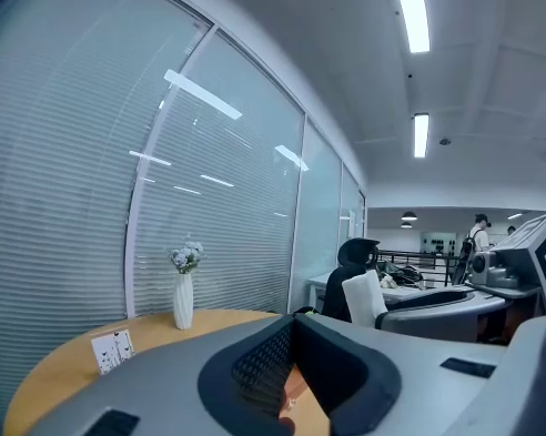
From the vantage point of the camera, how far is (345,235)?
252.1 centimetres

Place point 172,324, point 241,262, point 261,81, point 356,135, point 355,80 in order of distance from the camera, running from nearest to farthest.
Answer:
point 172,324 < point 241,262 < point 261,81 < point 355,80 < point 356,135

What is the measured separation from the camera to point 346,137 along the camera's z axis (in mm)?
2714

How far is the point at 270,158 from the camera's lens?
1204 mm

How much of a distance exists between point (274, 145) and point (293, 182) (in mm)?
349

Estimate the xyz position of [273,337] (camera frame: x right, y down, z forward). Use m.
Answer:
(-0.001, 0.061, 0.074)

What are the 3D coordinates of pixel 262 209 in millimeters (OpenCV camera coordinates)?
(-73, -61, 1146)

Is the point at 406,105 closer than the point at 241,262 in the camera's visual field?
No

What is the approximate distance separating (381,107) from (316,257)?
3.017m

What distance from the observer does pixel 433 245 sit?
10.994 ft

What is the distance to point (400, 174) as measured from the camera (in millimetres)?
3609

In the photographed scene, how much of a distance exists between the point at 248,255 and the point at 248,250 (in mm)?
35

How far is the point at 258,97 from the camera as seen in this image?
3.614 ft

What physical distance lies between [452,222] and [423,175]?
5.193 ft

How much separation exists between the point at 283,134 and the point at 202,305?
133.9cm

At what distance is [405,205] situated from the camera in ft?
11.351

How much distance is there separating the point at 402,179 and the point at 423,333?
490.5cm

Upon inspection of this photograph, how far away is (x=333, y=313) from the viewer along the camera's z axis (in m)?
0.780

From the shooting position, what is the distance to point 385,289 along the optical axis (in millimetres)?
1205

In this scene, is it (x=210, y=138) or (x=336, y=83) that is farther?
(x=336, y=83)

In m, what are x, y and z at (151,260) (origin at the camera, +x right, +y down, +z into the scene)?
(-0.524, 0.171, 0.639)

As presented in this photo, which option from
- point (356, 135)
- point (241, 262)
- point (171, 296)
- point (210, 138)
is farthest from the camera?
point (356, 135)
